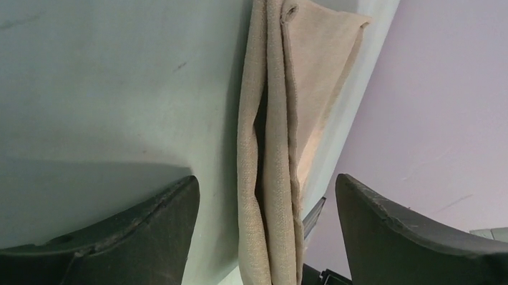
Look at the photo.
Distance the end effector must still advance to draw level with the cloth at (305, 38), in meters? 0.108 metres.
Should you shift left or right to be lined up with the cloth? Right.
